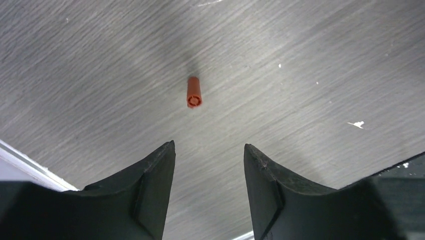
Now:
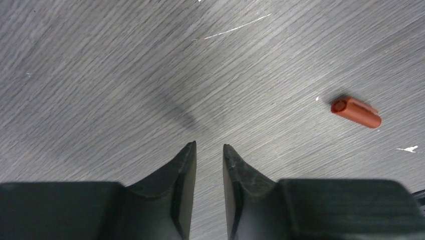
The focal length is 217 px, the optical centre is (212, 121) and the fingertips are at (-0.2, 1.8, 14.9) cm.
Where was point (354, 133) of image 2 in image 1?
[311, 102]
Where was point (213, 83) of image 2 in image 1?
[202, 42]
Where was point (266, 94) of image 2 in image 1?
[241, 57]
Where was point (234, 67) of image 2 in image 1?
[218, 31]
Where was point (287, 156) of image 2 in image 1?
[260, 121]
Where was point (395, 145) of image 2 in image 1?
[346, 118]
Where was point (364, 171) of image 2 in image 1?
[324, 145]
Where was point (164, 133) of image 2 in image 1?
[161, 85]
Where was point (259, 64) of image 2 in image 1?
[236, 31]
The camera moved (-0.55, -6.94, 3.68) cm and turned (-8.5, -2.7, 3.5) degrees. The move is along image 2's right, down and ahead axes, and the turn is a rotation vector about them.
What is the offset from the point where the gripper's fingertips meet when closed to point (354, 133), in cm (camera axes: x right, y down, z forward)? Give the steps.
Match in image 1: (311, 102)
Lens distortion: small
Corrected for the turn = (311, 102) rotated by (8.5, 2.7, -3.5) degrees = (324, 61)
Parallax in y = 61 - 133 = -72 px
Pixels from centre = 61 - 121 = -60 px
Depth = (focal length × move down - pixels from centre × move ahead) / parallax = (217 × (-6.94) - (-60) × 3.68) / (-72) = (-1505.98 - (-220.8)) / (-72) = -1285.18 / (-72) = 17.8 cm
Right of the camera = (x - centre x) × depth / focal length = (354 - 212) × 17.8 / 217 = 11.6 cm
Down from the camera = (y - centre y) × depth / focal length = (133 - 121) × 17.8 / 217 = 1.0 cm
From the fingertips = (right, down, depth) - fingertips = (11.6, 1.0, 17.8) - (-0.2, 1.8, 14.9) = (11.8, -0.8, 2.9) cm
If I closed now, would that point be between the fingertips? no
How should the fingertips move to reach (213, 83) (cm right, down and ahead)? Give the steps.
Match in image 1: (202, 42)
Lens distortion: small
Corrected for the turn = (202, 42) rotated by (8.5, 2.7, -3.5) degrees = (206, 4)
Parallax in y = 4 - 83 = -79 px
Pixels from centre = 4 - 121 = -117 px
Depth = (focal length × move down - pixels from centre × move ahead) / parallax = (217 × (-6.94) - (-117) × 3.68) / (-79) = (-1505.98 - (-430.56)) / (-79) = -1075.42 / (-79) = 13.6 cm
Right of the camera = (x - centre x) × depth / focal length = (213 - 212) × 13.6 / 217 = 0.1 cm
Down from the camera = (y - centre y) × depth / focal length = (83 - 121) × 13.6 / 217 = -2.4 cm
From the fingertips = (right, down, depth) - fingertips = (0.1, -2.4, 13.6) - (-0.2, 1.8, 14.9) = (0.3, -4.2, -1.3) cm
If I closed now, would that point be between the fingertips? no
